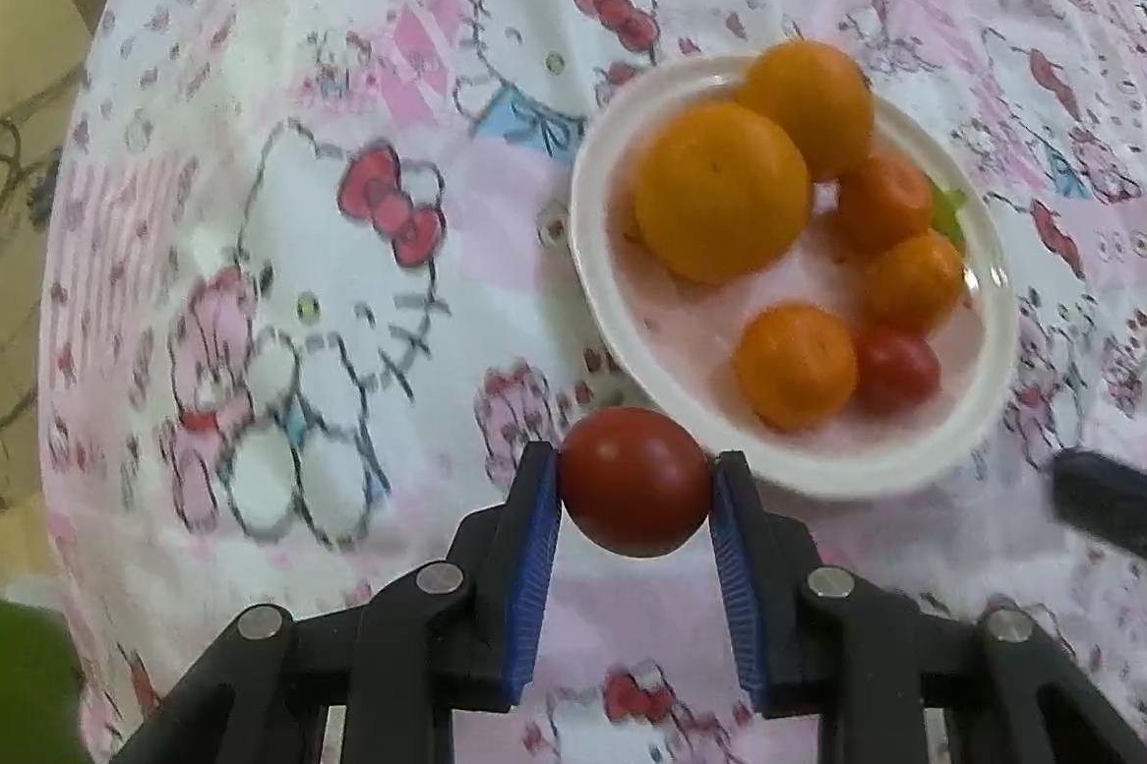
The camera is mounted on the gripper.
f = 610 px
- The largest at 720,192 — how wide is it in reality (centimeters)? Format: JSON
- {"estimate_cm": 6.4}
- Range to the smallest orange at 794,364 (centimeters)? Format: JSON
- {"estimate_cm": 19.2}
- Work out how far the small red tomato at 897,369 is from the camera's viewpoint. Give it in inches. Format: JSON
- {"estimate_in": 8.2}
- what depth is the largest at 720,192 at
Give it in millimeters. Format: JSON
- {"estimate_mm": 194}
